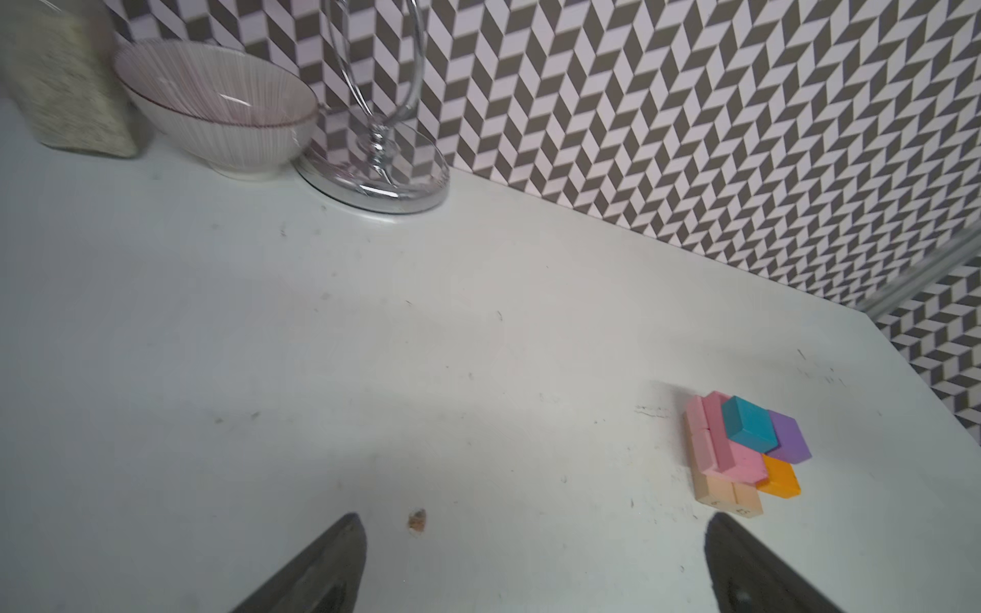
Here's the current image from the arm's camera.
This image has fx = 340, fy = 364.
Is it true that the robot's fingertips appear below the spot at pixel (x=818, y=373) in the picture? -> yes
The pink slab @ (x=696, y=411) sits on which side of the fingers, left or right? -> right
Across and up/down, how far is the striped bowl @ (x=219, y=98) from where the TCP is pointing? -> left: 10.0 inches, up: 4.8 inches
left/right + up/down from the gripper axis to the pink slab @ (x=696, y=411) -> right: 5.6 inches, down: 3.7 inches
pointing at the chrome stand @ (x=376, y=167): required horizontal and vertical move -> left: 5.5 inches, up: 2.9 inches
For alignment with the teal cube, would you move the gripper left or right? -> right
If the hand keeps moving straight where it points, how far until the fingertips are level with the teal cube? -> around 5.3 inches
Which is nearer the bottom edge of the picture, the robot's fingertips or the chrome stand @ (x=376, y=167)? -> the robot's fingertips
